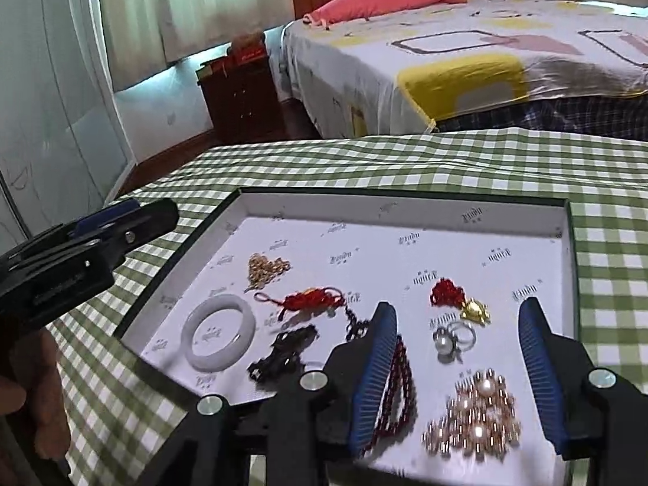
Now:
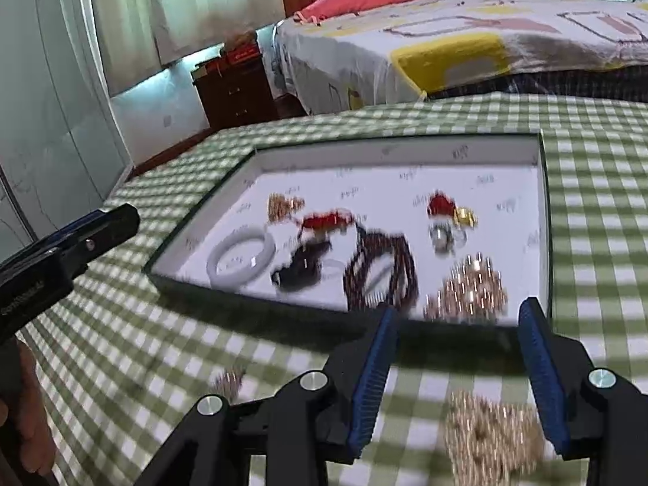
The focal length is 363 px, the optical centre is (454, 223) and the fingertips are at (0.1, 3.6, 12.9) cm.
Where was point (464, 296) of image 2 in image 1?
[470, 429]
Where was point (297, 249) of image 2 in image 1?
[278, 336]
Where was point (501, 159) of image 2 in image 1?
[520, 228]
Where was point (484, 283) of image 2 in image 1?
[494, 412]
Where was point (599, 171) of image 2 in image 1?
[628, 230]
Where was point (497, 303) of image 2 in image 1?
[509, 437]
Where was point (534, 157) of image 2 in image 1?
[559, 228]
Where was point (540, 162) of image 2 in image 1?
[565, 233]
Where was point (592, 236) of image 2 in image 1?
[617, 307]
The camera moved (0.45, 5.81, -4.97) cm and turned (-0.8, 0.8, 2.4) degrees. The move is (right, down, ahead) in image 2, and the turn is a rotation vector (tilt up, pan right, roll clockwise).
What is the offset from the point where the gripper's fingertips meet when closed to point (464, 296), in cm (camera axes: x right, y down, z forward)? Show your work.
In image 1: (470, 429)
Lens distortion: too large to triangulate
Depth by eye ≈ 21.2 cm
Right of the camera = (x − centre x) × depth ÷ focal length = (464 − 454) × 21.2 ÷ 363 = 0.6 cm
Down from the camera = (y − centre y) × depth ÷ focal length = (296 − 223) × 21.2 ÷ 363 = 4.3 cm
Offset = (right, down, depth) − fingertips = (0.6, 4.3, 21.2) − (0.1, 3.6, 12.9) = (0.5, 0.7, 8.3) cm
Between the fingers? no
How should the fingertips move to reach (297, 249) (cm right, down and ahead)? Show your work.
In image 1: (278, 336)
Lens distortion: too large to triangulate
Depth by eye ≈ 25.9 cm
Right of the camera ≈ -12.0 cm
Down from the camera ≈ 2.0 cm
Offset = (right, down, depth) − fingertips = (-12.0, 2.0, 25.9) − (0.1, 3.6, 12.9) = (-12.1, -1.6, 13.0) cm
Between the fingers? no
